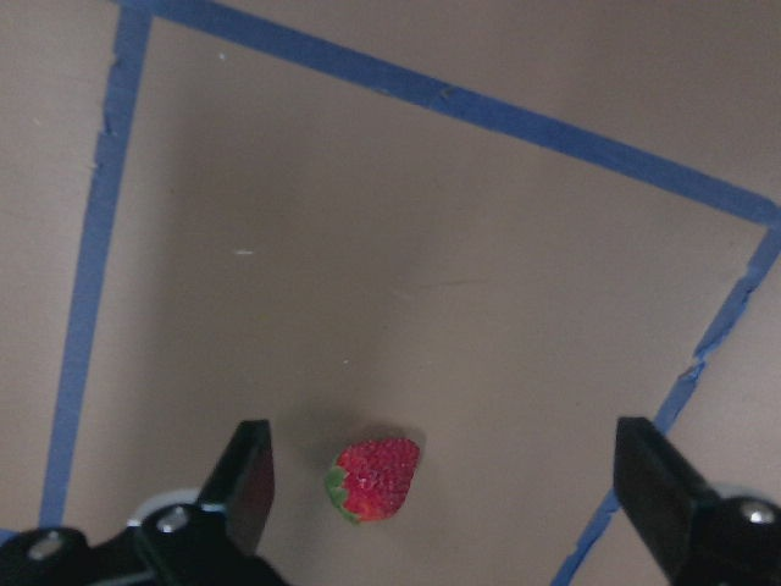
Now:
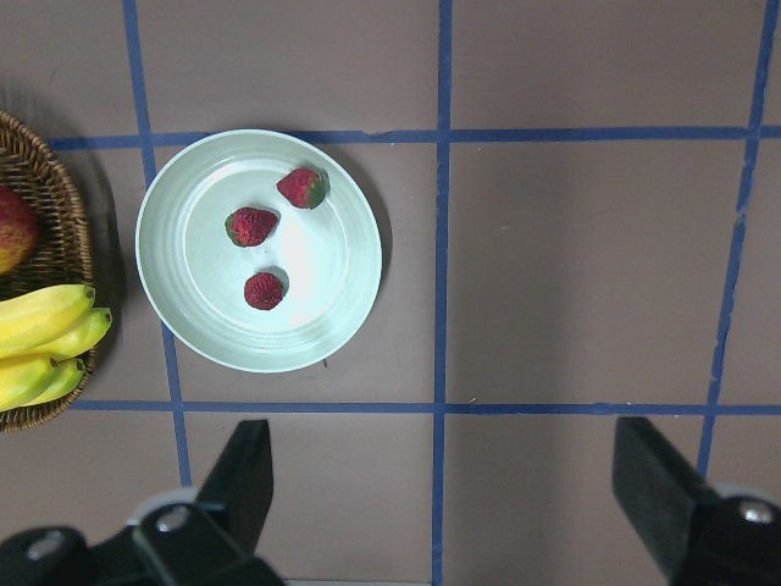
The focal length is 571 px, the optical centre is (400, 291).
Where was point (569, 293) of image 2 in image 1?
[344, 414]
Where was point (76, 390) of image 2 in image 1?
out of view
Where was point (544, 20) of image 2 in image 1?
out of view
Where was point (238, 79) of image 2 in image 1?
out of view
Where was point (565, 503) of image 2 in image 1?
out of view
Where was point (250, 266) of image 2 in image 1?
out of view
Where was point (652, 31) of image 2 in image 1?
out of view
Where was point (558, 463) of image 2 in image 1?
out of view
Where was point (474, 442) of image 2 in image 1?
out of view
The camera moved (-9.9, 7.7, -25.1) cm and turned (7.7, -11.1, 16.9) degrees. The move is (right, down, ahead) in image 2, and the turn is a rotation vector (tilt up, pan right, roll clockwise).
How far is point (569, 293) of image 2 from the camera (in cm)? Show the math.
In image 1: (344, 414)
Lens distortion: small
Without the rotation = (344, 414) rotated by (-7.7, 11.1, -16.9) degrees = (505, 492)
Disparity in y = 492 − 293 = 199 px
Pixels from centre = 492 − 291 = 201 px
Depth = (focal length × move down − pixels from centre × move ahead) ÷ disparity = (571 × 7.7 − 201 × (-25.1)) ÷ 199 = (4396.7 − (-5045.1)) ÷ 199 = 9441.8 ÷ 199 = 47.4 cm
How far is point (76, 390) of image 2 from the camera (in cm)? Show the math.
In image 1: out of view, so can't triangulate
Depth by eye ≈ 47.2 cm
